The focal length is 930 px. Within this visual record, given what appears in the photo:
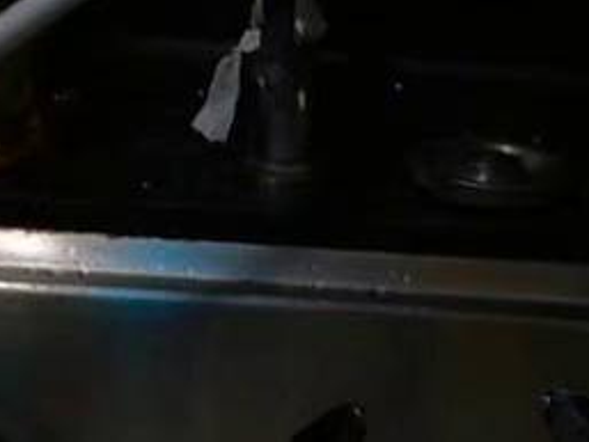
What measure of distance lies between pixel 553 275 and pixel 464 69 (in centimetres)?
12.1

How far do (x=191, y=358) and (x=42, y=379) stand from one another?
6.7cm

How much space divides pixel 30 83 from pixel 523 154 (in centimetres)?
23.9

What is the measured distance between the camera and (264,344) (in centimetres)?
40.3

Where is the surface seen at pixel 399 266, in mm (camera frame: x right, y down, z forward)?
(47, 20, 405)

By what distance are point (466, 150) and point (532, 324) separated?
0.343ft

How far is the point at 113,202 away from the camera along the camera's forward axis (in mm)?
426

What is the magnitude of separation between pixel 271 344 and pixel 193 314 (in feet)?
0.12

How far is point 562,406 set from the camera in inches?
4.13

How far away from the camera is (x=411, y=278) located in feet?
1.32

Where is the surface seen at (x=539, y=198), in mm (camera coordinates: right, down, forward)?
(115, -11, 423)

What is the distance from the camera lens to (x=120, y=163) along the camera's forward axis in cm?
45.9

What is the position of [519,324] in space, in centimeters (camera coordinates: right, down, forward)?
(9.7, 4.4, 38.8)

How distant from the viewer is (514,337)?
15.32 inches

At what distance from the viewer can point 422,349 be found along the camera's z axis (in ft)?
1.30

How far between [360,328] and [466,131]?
0.13m

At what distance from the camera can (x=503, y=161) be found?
44.3 cm

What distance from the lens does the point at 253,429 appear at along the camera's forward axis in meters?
0.41
